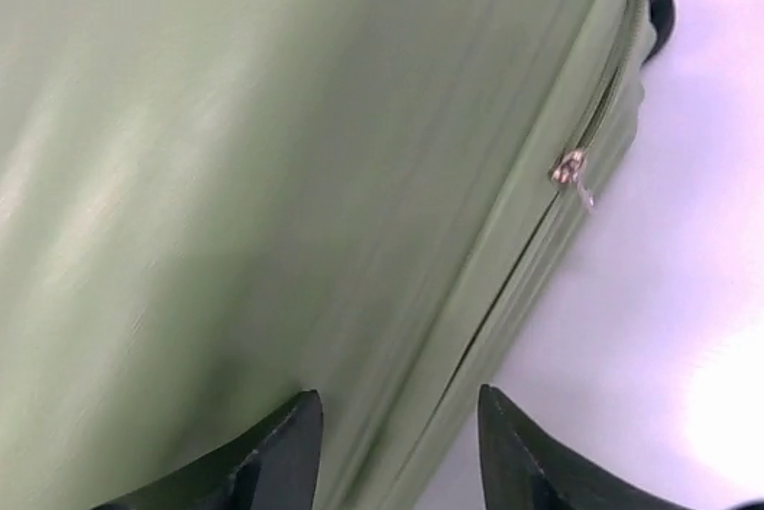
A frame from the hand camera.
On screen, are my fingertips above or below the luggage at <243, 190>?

below

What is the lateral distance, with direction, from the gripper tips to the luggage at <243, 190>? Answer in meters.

left: 0.029

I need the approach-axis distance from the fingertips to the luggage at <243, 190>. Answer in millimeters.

10

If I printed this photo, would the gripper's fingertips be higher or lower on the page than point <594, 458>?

higher

